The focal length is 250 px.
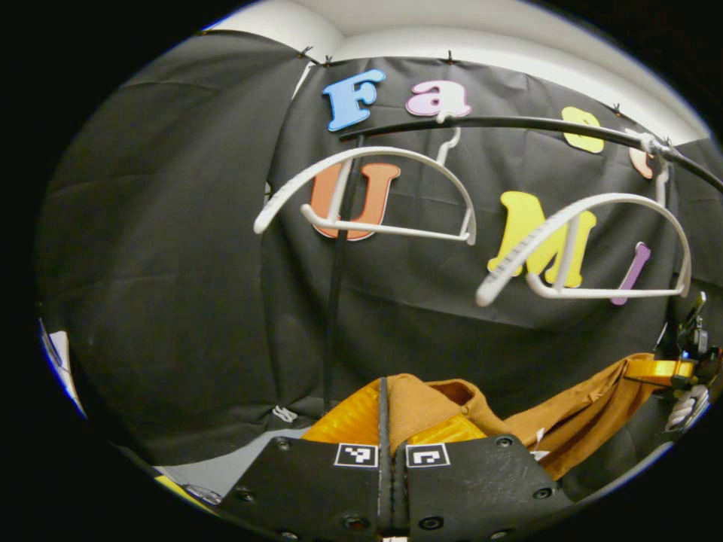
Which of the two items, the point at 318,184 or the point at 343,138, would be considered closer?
the point at 343,138

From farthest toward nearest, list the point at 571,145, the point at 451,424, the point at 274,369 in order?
1. the point at 274,369
2. the point at 571,145
3. the point at 451,424

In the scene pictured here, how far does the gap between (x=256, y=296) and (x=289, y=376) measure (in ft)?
1.357

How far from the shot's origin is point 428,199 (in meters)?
0.641

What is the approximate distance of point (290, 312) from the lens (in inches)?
34.78

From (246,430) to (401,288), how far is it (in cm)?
102.1

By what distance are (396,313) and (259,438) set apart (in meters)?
0.943

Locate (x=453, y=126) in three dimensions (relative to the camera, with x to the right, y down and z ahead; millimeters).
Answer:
(94, -189, 215)

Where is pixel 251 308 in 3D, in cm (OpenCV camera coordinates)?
(-39.4, 14.4, 78.9)

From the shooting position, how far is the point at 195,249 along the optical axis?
0.598 meters

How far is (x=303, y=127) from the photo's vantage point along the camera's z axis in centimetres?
71.6

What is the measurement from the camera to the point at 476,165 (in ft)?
1.915

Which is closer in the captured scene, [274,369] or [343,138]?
[343,138]

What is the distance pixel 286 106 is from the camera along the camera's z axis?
2.165ft

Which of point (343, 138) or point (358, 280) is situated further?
point (358, 280)

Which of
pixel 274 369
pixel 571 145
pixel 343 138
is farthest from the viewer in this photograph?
pixel 274 369

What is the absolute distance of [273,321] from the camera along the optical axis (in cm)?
86.2

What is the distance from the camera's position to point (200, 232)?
600 mm

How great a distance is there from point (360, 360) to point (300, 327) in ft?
0.878

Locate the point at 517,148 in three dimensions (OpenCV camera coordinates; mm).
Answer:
(443, -425, 525)

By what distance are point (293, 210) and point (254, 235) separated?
0.164 m

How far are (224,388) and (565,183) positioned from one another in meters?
1.424

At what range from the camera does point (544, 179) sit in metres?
0.513
